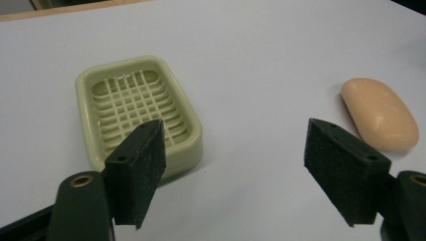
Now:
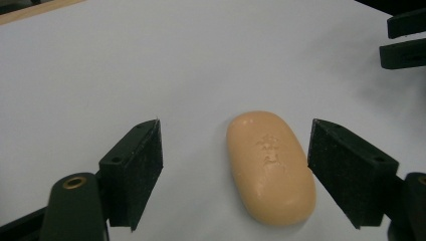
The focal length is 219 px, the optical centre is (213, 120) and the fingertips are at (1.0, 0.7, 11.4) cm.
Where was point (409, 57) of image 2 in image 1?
out of view
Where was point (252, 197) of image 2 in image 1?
[372, 125]
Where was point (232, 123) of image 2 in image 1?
[346, 83]
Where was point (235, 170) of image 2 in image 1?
[356, 108]
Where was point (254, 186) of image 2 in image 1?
[374, 117]
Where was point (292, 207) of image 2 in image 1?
[400, 139]
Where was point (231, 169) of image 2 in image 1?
[348, 110]
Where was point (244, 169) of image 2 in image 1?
[364, 108]
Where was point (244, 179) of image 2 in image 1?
[365, 113]
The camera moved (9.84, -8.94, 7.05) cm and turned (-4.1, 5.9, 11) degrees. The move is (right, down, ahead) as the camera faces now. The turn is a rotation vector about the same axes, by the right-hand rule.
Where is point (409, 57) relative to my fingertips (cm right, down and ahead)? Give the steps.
Match in image 1: out of view, so can't triangulate
Depth by eye ≈ 19.8 cm
Right of the camera ≈ 17.9 cm
Down from the camera ≈ -5.8 cm
Offset = (right, down, depth) − fingertips = (17.9, -5.8, 19.8) − (1.0, 0.7, 11.4) = (16.9, -6.5, 8.4) cm
Is that point where the fingertips would close? no
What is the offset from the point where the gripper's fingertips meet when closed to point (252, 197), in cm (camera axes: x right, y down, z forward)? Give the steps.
Match in image 1: (372, 125)
Lens distortion: small
Without the rotation = (372, 125) rotated by (4.1, -5.9, -11) degrees = (337, 83)
Disparity in y = 83 − 197 = -114 px
Pixels from centre = 83 − 120 = -37 px
Depth = (focal length × move down − pixels from centre × move ahead) / disparity = (219 × (-8.94) − (-37) × 7.05) / (-114) = (-1957.86 − (-260.85)) / (-114) = -1697.01 / (-114) = 14.9 cm
Right of the camera = (x − centre x) × depth / focal length = (252 − 213) × 14.9 / 219 = 2.7 cm
Down from the camera = (y − centre y) × depth / focal length = (197 − 120) × 14.9 / 219 = 5.2 cm
Offset = (right, down, depth) − fingertips = (2.7, 5.2, 14.9) − (1.0, 0.7, 11.4) = (1.7, 4.5, 3.5) cm
Is that point where the fingertips would close? no
